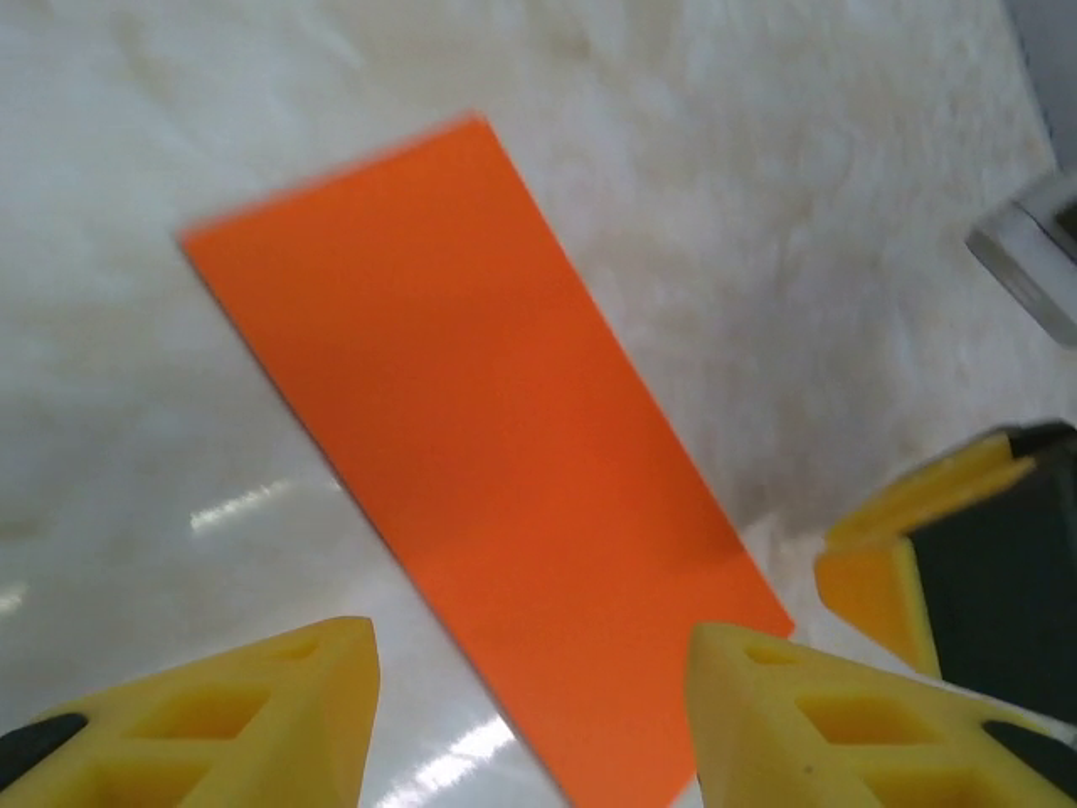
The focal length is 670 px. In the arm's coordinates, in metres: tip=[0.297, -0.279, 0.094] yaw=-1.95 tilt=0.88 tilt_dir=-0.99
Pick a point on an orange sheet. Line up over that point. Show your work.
Orange sheet: at (406, 295)
Spot straight below the gripper: (352, 617)
Offset right in the picture ≈ 0.008 m
Offset up in the picture ≈ 0.081 m
Picture right, in the arm's axes = (cos(yaw), sin(yaw)) = (cos(-1.95), sin(-1.95)) = (-0.370, -0.929)
Picture up, in the arm's axes = (-sin(yaw), cos(yaw)) = (0.929, -0.370)
Move = offset right × picture right + offset up × picture up = 0.008 × (-0.370, -0.929) + 0.081 × (0.929, -0.370) = (0.072, -0.037) m
New position = tip + move = (0.297, -0.279) + (0.072, -0.037) = (0.369, -0.316) m
Distance to move = √(0.072² + (-0.037)²) = 0.081 m
Lined up before the move (within 0.02 m)? 0.081 ≥ 0.02, so no
